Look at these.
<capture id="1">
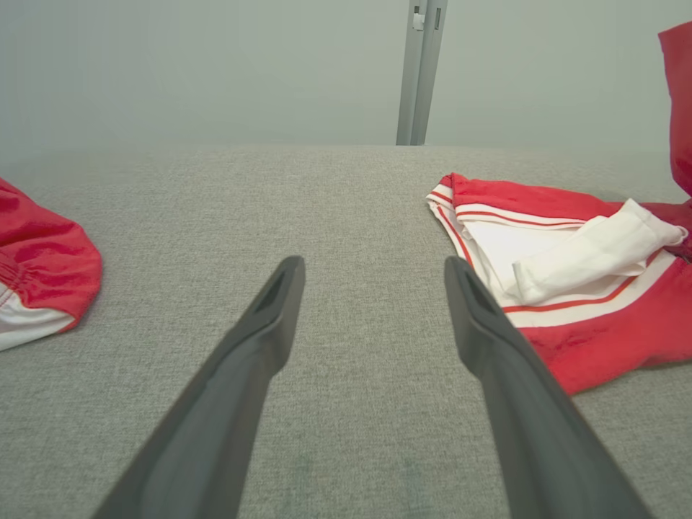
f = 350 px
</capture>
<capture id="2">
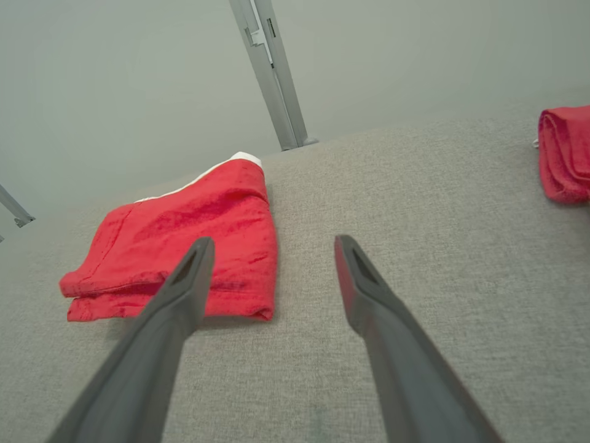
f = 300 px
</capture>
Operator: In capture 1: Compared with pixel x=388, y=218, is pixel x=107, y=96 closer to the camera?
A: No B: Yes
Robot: A
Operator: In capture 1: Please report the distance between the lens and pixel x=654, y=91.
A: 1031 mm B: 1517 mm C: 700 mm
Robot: C
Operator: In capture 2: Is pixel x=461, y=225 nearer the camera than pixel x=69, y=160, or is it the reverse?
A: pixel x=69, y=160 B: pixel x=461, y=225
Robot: B
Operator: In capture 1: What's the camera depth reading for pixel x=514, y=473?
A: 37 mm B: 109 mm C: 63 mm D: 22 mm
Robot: C
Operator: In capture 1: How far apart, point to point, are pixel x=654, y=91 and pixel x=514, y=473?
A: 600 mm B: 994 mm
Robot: B
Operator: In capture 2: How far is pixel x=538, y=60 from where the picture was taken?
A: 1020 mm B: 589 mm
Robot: B
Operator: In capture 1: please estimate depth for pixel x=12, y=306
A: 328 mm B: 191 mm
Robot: B
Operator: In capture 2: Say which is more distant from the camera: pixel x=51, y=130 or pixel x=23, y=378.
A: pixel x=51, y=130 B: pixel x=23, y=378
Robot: A
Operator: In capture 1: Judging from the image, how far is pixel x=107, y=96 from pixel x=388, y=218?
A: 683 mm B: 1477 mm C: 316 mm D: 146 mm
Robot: A
